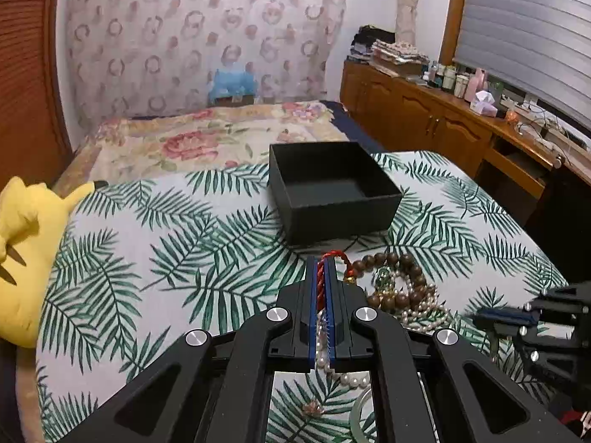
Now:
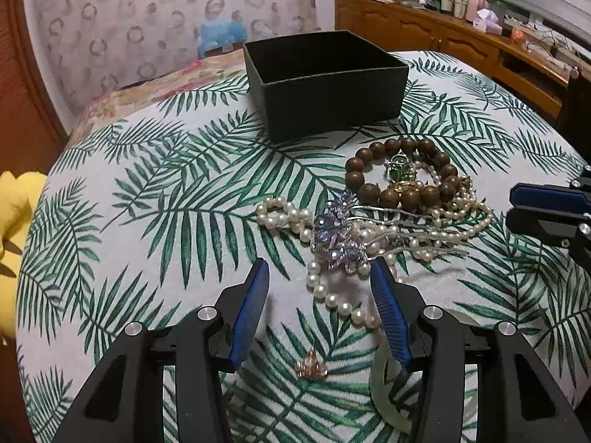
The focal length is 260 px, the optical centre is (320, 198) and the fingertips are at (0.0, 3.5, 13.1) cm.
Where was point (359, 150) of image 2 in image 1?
[355, 261]
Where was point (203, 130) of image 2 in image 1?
[230, 218]
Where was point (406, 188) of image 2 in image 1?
[386, 295]
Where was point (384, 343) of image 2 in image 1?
[359, 396]
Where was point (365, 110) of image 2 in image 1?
[363, 224]
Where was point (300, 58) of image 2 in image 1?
[315, 162]
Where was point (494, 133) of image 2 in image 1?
[465, 241]
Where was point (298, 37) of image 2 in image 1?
[317, 142]
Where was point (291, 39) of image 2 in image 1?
[311, 146]
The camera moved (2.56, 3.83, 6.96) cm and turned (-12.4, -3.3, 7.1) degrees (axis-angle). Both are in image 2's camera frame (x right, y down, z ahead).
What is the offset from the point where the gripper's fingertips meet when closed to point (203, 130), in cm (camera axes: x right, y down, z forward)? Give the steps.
Match in image 1: (230, 218)
Lens distortion: too large to triangulate
Estimated depth ≈ 23.2 cm
Right of the camera ≈ -11.6 cm
Down from the camera ≈ -6.8 cm
Offset = (right, down, depth) − fingertips = (-11.6, -6.8, 23.2) − (0.0, 3.5, 13.1) = (-11.6, -10.3, 10.1) cm
Would closing now pinch that exact spot? no
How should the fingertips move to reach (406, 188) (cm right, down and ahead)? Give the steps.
Match in image 1: (386, 295)
Lens distortion: too large to triangulate
Estimated depth ≈ 17.1 cm
Right of the camera ≈ 5.9 cm
Down from the camera ≈ -0.7 cm
Offset = (right, down, depth) − fingertips = (5.9, -0.7, 17.1) − (0.0, 3.5, 13.1) = (5.9, -4.2, 4.0) cm
Would closing now pinch that exact spot? no
